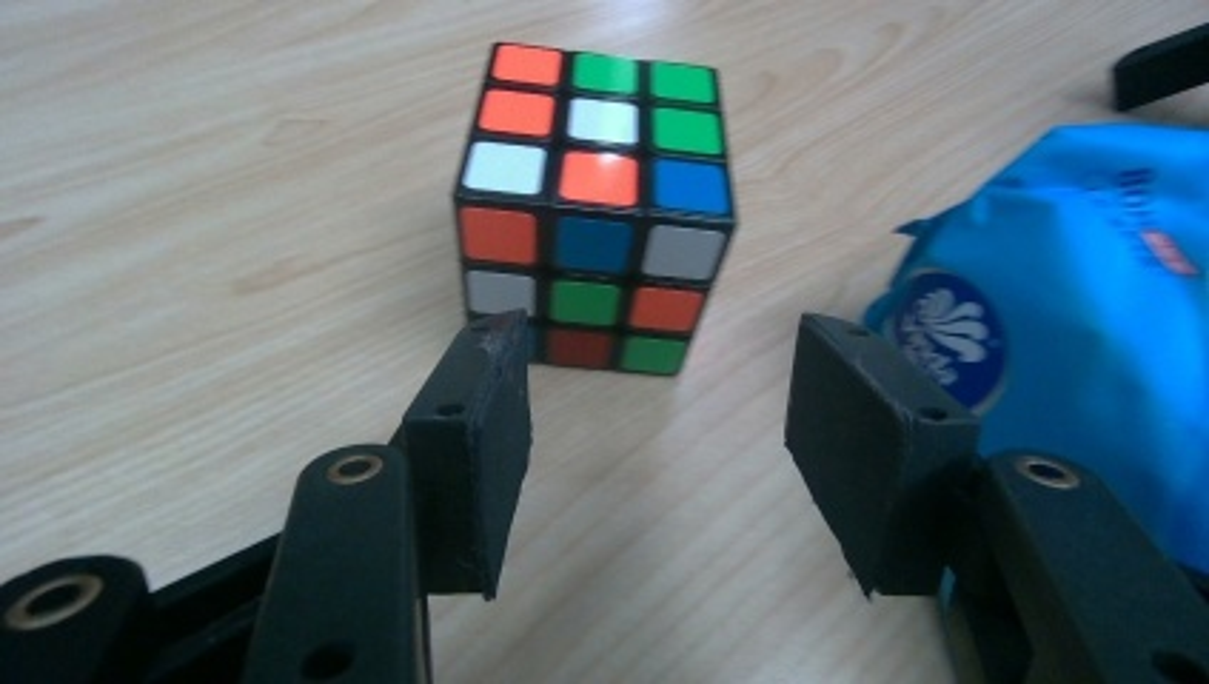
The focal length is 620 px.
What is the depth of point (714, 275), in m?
0.13
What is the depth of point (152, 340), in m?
0.16
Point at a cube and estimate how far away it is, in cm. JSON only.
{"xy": [594, 198], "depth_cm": 12.0}
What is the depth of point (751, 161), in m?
0.22
